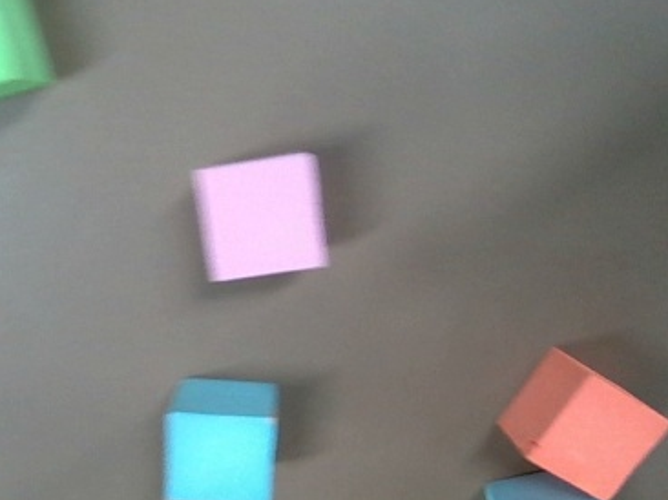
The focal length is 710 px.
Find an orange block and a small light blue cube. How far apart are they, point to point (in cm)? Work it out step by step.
Orange block: at (572, 420), depth ≈ 40.8 cm
Small light blue cube: at (221, 420), depth ≈ 41.1 cm
Difference in the image plane ≈ 20.3 cm
Depth difference = 41.1 − 40.8 = 0.3 cm
Straight-line distance = √(difference in the image plane² + depth difference²) = √(20.3² + 0.3²) = 20.3 cm
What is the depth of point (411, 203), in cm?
43.2
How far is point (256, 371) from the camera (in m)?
0.464
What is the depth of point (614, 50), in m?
0.406
